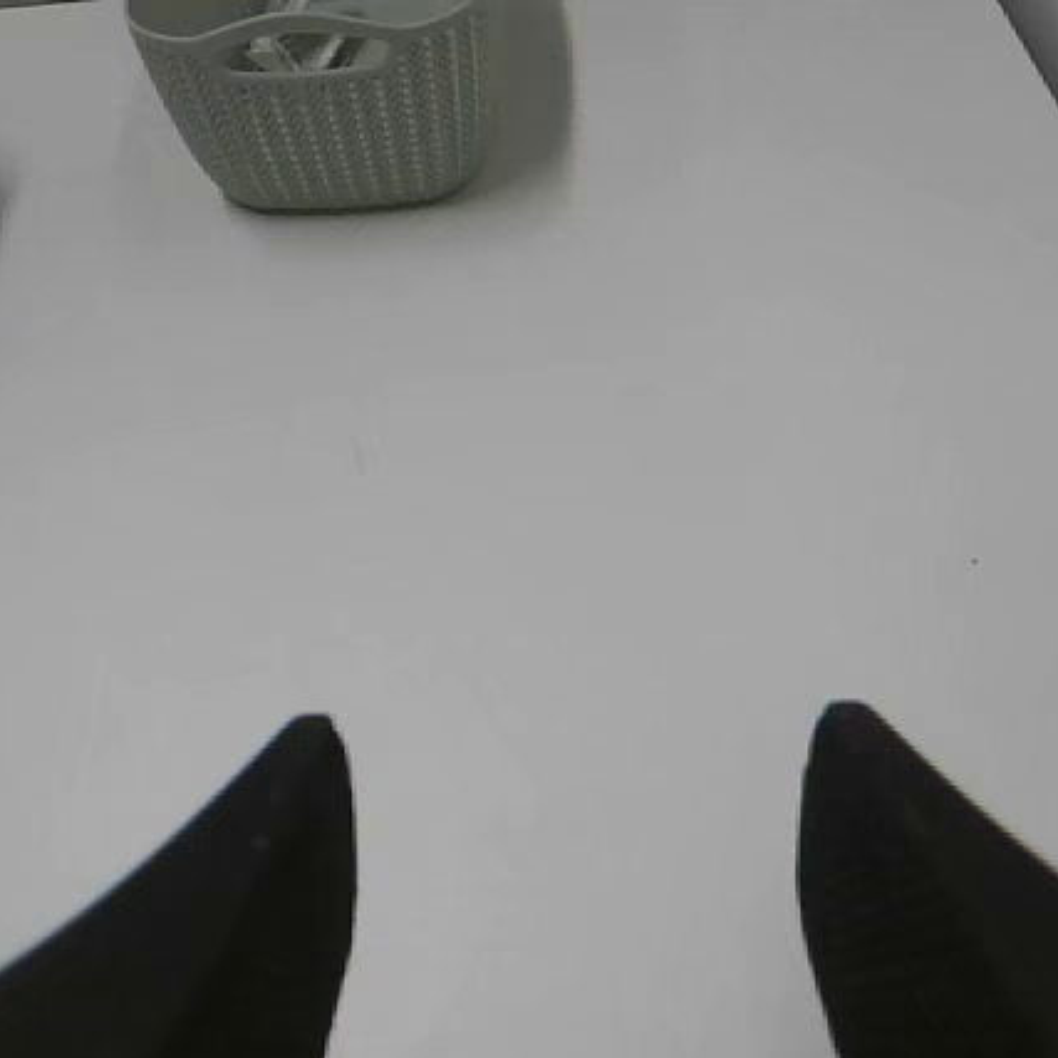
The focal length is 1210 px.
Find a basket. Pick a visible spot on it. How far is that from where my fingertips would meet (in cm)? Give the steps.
Where the fingertips would meet: at (580, 804), depth ≈ 12.1 cm
Basket: at (380, 130), depth ≈ 49.1 cm
Forward = object depth - fingertip depth = 49.1 - 12.1 = 37.0 cm
Right of the fingertips ≈ -8.4 cm
Down from the fingertips ≈ -19.4 cm
Total distance = √(forward² + right² + down²) = √(37.0² + (-8.4)² + (-19.4)²) = 42.6 cm
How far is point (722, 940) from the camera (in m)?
0.332
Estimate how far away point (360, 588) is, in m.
0.410
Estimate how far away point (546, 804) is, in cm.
35.8
